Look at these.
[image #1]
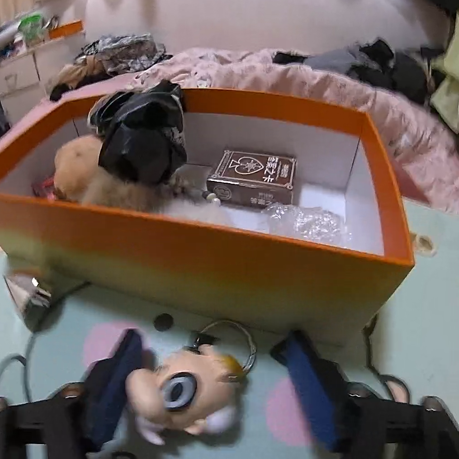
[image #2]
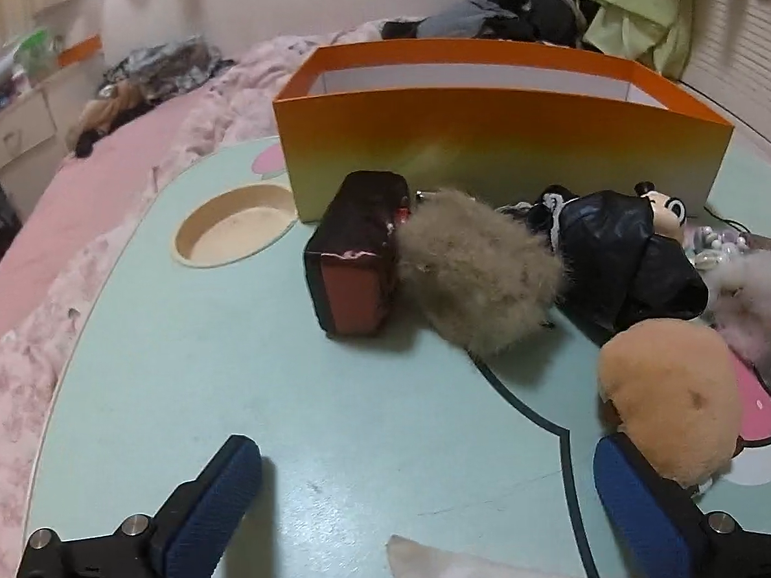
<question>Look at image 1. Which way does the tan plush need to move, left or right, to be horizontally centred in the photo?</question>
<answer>right</answer>
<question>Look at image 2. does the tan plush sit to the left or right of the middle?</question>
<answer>right</answer>
